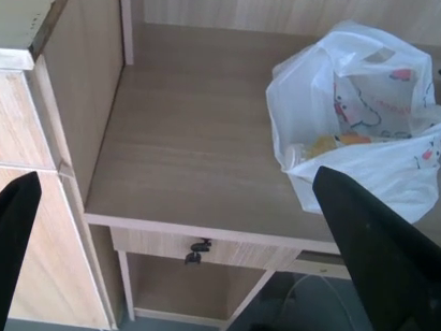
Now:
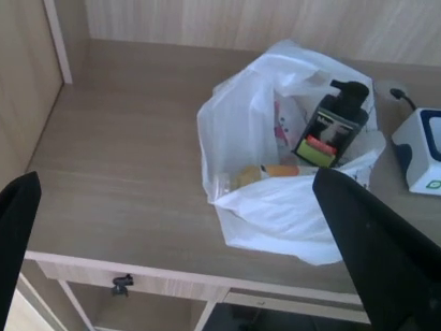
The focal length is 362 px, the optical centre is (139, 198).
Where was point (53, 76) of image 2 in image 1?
[117, 57]
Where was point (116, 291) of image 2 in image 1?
[191, 259]
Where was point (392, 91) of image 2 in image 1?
[440, 72]
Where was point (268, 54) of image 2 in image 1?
[336, 31]
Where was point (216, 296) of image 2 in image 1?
[282, 262]
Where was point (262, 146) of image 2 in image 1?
[325, 121]
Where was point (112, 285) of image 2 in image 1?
[185, 253]
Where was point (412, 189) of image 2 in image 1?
out of view
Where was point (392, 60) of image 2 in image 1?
[437, 43]
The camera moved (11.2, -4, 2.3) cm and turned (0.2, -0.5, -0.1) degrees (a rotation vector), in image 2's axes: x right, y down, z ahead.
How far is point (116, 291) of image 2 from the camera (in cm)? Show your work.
In image 1: (191, 259)
Lens distortion: small
Corrected for the turn = (191, 259) rotated by (-0.2, 0.5, 0.1) degrees = (194, 260)
Parallax in x = 194 - 116 = 78 px
Pixels from centre = 194 - 139 = 55 px
Depth = (focal length * move right - pixels from centre * move ahead) / parallax = (362 * 11.2 - 55 * 2.3) / 78 = (4054.4 - 126.5) / 78 = 3927.9 / 78 = 50.4 cm
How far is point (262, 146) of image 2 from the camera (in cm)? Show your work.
In image 1: (325, 121)
Lens distortion: small
Corrected for the turn = (325, 121) rotated by (-0.2, 0.5, 0.1) degrees = (329, 122)
Parallax in x = 329 - 262 = 67 px
Pixels from centre = 329 - 139 = 190 px
Depth = (focal length * move right - pixels from centre * move ahead) / parallax = (362 * 11.2 - 190 * 2.3) / 67 = (4054.4 - 437) / 67 = 3617.4 / 67 = 54.0 cm
